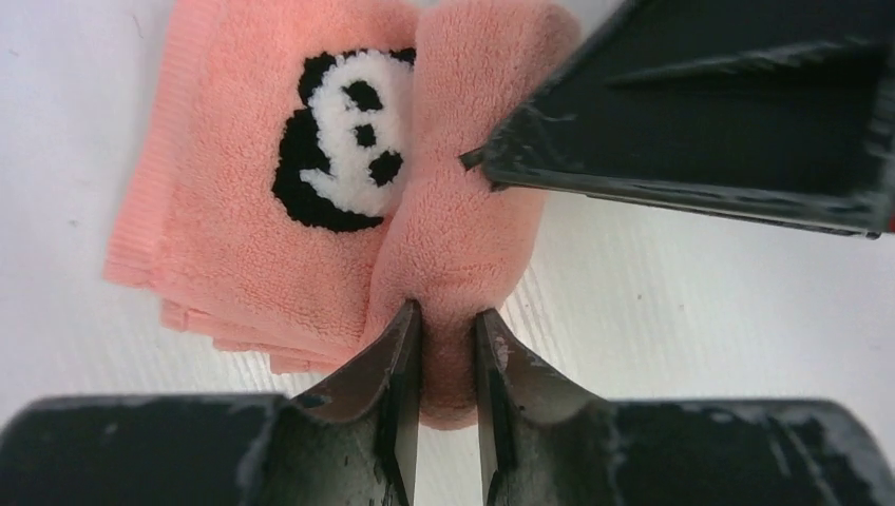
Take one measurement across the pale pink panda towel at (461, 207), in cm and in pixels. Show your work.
Real size ≈ 4.1 cm
Edge pixels: (403, 195), (537, 224)
Apparent size = sqrt((537 - 403)^2 + (224 - 195)^2) = 137 px
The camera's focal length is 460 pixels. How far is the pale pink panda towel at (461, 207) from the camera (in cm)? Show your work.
Distance = focal length * real size / apparent size = 460 * 4.1 / 137 = 13.8 cm
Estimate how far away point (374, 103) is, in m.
0.15
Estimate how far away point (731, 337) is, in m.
0.20
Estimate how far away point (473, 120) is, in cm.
12.7
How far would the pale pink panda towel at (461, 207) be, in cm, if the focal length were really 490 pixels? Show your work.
Distance = focal length * real size / apparent size = 490 * 4.1 / 137 = 14.7 cm
